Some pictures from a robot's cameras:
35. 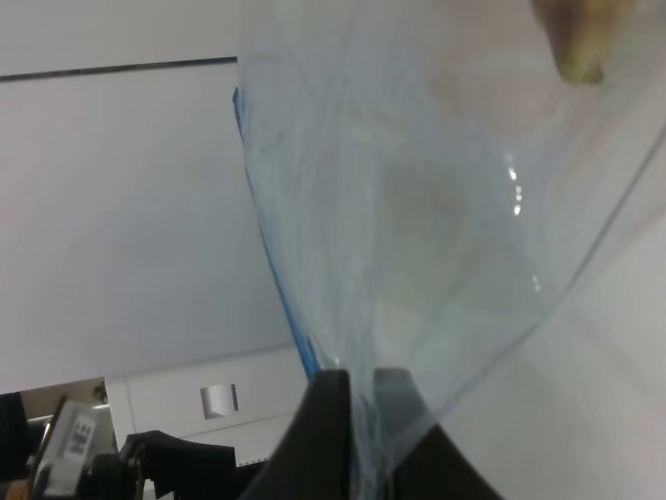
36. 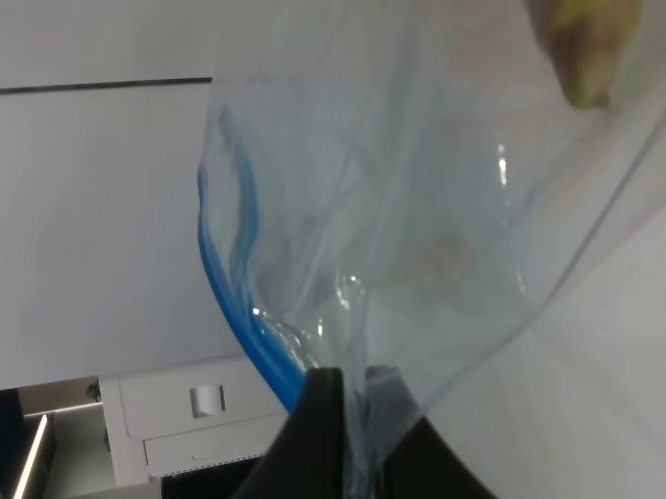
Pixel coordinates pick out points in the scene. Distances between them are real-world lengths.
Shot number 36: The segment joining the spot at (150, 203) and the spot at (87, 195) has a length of 4.7 cm.
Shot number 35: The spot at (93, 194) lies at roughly 56.5 cm from the camera.
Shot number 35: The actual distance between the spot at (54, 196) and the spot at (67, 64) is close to 11.1 cm.
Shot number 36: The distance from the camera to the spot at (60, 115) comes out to 47.0 cm.
